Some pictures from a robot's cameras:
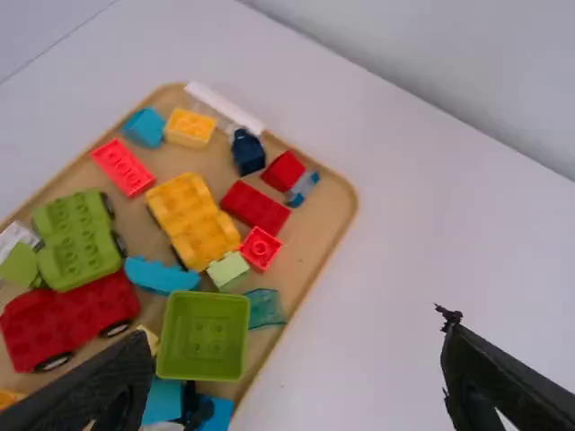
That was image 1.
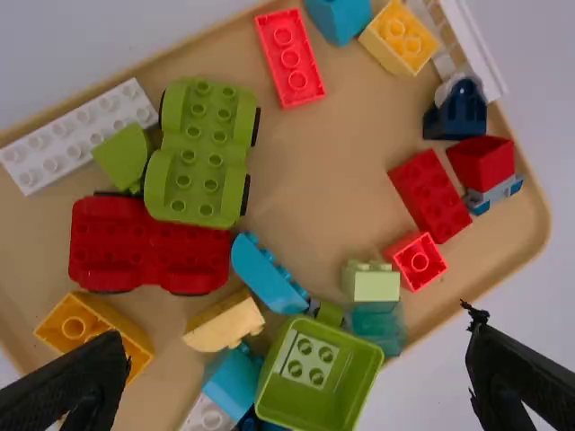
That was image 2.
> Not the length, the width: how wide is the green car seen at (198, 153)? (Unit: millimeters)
50 mm
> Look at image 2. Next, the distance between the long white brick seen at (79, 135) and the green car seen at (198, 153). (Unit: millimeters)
80 mm
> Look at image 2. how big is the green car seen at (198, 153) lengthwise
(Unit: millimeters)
93 mm
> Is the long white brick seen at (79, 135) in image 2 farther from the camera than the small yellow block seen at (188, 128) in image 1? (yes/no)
no
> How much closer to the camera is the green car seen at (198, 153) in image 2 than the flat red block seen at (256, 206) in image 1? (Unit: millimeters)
135 mm
